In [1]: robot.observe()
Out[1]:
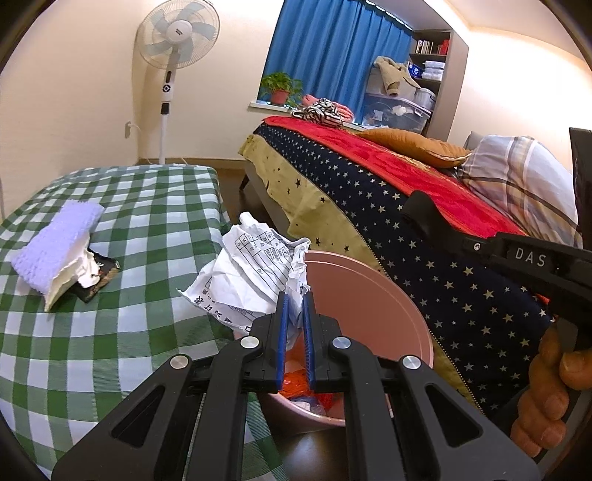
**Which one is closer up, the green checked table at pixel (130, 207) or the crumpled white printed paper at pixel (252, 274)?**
the crumpled white printed paper

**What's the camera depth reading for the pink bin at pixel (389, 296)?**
323 millimetres

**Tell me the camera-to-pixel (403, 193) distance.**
320 millimetres

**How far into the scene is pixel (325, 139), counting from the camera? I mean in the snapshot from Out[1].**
550 millimetres

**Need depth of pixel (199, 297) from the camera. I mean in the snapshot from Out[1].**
137 millimetres

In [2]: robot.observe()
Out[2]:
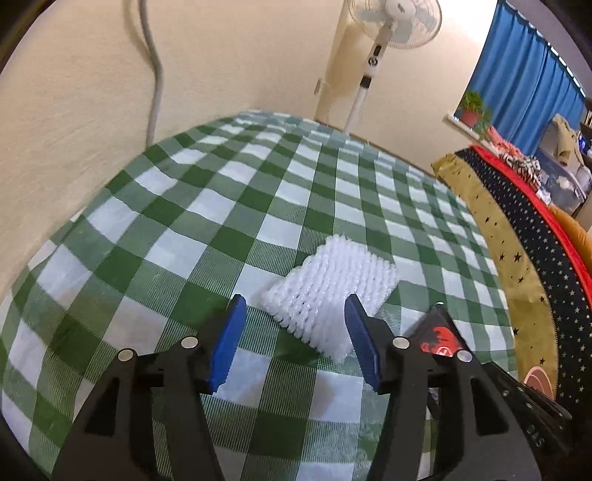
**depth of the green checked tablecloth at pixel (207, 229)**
158 millimetres

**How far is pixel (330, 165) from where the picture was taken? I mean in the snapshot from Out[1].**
469 millimetres

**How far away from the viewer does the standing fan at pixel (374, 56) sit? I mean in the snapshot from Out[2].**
770 millimetres

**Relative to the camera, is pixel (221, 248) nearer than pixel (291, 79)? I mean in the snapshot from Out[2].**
yes

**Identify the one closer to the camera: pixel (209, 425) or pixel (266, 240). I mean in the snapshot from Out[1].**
pixel (209, 425)

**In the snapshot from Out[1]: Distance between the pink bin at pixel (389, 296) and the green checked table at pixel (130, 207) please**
442 millimetres

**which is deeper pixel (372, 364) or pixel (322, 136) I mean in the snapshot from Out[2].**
pixel (322, 136)

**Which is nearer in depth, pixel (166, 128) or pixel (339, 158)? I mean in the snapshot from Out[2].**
pixel (166, 128)

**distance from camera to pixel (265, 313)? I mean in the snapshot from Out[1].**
128 millimetres

